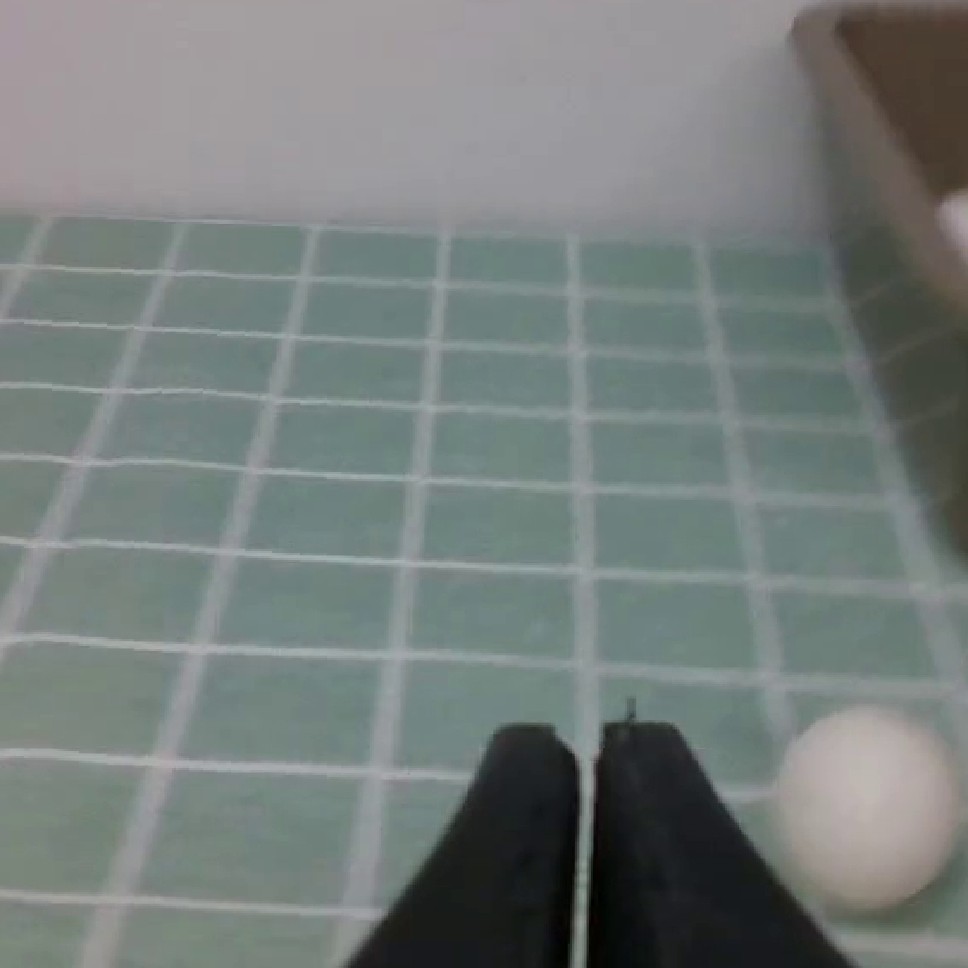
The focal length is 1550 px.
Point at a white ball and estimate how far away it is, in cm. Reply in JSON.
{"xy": [865, 777], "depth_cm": 31.2}
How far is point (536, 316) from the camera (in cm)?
49.8
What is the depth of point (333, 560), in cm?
40.0
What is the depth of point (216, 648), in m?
0.37
